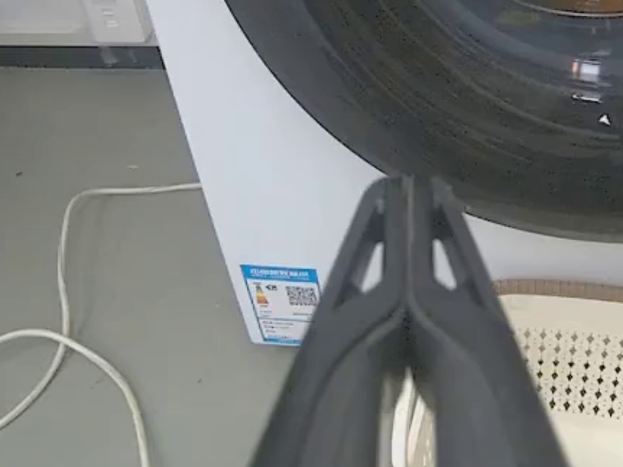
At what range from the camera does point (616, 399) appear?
1.947ft

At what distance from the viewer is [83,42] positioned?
1.212 m

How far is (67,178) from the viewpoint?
102.0 cm

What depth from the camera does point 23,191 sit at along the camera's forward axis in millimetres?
1012

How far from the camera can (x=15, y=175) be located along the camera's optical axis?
41.20 inches

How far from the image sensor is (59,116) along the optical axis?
1144mm

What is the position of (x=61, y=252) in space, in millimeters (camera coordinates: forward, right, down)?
(870, -283, 19)

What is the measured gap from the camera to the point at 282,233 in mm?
594

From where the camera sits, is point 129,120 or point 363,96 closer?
point 363,96

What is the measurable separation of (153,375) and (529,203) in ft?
1.468

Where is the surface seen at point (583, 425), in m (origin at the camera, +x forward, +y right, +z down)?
(0.611, 0.237, 0.169)

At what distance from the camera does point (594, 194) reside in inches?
17.07

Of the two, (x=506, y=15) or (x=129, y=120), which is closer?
(x=506, y=15)

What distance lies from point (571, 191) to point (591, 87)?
6.9 cm

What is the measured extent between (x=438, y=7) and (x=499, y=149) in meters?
0.098

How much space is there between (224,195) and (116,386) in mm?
275

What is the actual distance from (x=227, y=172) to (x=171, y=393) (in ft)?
0.895

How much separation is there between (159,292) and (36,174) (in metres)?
0.330

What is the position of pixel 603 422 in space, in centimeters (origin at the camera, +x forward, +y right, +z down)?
(60.6, 25.4, 16.6)

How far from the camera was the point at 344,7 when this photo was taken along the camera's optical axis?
40.6 centimetres
